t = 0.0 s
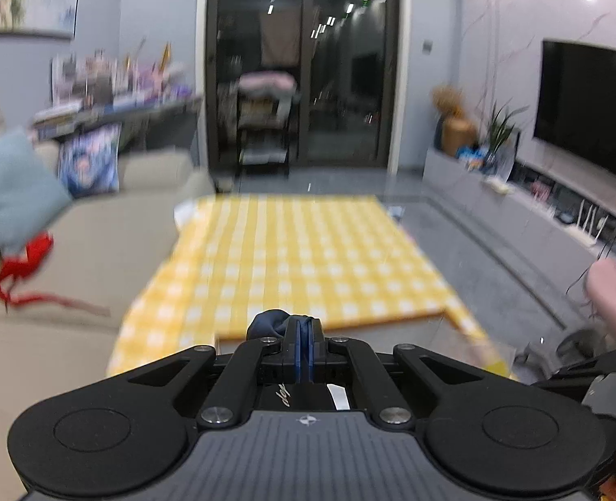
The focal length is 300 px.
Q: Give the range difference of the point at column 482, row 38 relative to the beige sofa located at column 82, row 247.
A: Roughly 1.03 m.
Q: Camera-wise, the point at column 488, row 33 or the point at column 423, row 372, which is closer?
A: The point at column 423, row 372.
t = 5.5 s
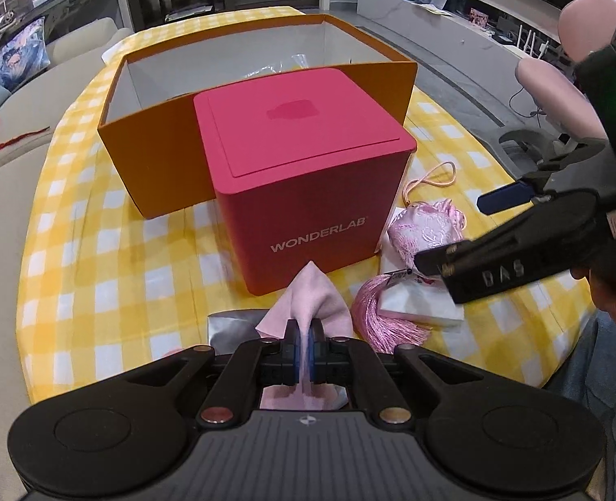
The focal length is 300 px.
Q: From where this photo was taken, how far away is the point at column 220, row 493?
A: Roughly 0.04 m.
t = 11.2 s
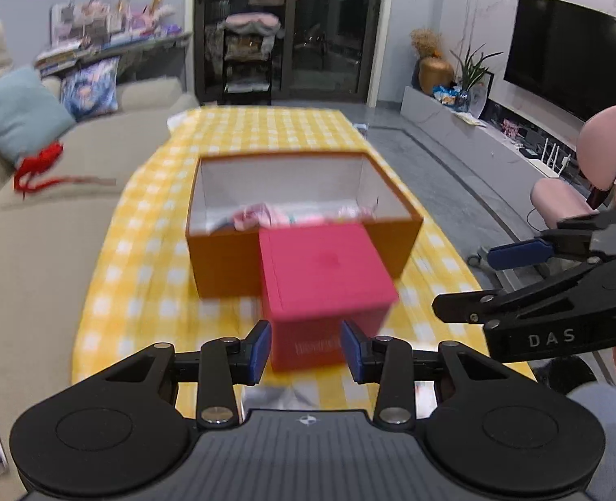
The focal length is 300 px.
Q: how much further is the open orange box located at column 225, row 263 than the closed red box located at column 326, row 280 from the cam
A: Roughly 0.07 m.
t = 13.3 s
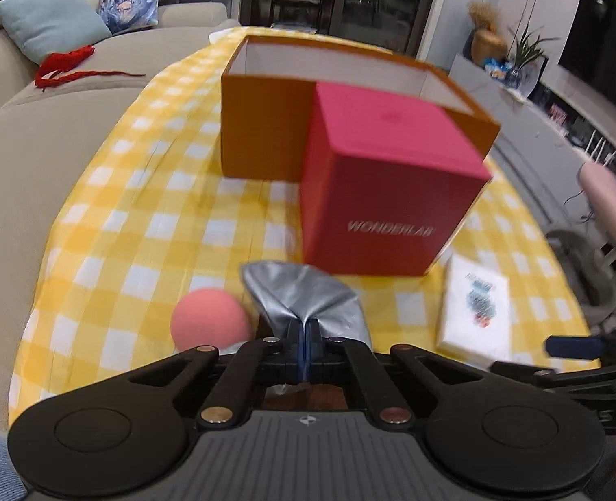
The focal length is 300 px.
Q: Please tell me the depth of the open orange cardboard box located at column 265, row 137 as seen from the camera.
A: Roughly 0.27 m.
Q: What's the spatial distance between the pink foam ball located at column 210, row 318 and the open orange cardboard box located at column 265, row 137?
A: Roughly 0.18 m.
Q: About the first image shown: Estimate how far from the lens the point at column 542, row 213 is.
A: Roughly 1.31 m.
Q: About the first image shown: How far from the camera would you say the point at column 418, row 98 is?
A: Roughly 2.33 m.
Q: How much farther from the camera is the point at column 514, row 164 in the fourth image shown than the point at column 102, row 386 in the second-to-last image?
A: 1.30 m.
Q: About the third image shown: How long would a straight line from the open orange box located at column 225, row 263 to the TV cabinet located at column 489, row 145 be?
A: Roughly 1.86 m.
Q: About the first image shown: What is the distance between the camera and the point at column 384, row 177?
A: Roughly 2.55 m.
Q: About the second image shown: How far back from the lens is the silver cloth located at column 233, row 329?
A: Roughly 0.19 m.
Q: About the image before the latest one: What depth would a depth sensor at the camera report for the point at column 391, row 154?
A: Roughly 1.79 m.
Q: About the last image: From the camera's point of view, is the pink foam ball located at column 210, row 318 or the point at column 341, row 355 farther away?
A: The pink foam ball located at column 210, row 318.
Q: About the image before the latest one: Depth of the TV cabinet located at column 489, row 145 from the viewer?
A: Roughly 1.57 m.
